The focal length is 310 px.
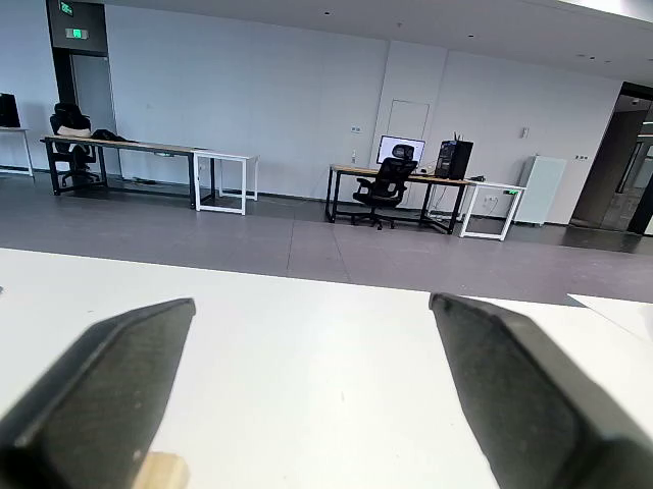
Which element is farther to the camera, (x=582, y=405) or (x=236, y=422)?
(x=236, y=422)

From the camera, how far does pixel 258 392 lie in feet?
0.73

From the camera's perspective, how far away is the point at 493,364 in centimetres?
6.8

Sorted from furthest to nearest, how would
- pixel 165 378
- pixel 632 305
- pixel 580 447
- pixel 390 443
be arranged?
pixel 632 305 → pixel 390 443 → pixel 165 378 → pixel 580 447

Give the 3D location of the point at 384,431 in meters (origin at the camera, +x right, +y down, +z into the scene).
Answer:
(0.041, 0.108, 0.205)

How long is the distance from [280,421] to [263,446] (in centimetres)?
2.0

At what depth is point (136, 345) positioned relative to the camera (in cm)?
6.9

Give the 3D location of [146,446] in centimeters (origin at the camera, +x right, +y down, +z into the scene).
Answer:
(-4.2, 4.2, 7.3)

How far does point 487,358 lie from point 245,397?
0.613ft

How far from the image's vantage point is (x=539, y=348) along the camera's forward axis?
6.0 centimetres

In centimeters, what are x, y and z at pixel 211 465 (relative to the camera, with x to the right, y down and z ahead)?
(-6.2, 10.9, 17.2)

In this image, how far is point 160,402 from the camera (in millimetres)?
79

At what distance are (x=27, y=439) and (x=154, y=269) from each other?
381 millimetres

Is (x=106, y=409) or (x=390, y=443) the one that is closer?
(x=106, y=409)

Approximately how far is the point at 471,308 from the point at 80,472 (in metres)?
0.09

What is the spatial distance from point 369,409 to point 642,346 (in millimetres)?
356

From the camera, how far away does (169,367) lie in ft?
0.28

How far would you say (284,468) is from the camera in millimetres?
176

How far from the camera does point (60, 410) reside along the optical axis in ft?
0.16

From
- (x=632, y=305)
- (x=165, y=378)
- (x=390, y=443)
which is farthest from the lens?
(x=632, y=305)

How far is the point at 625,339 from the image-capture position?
0.36 m

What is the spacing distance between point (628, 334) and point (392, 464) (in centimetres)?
38.0
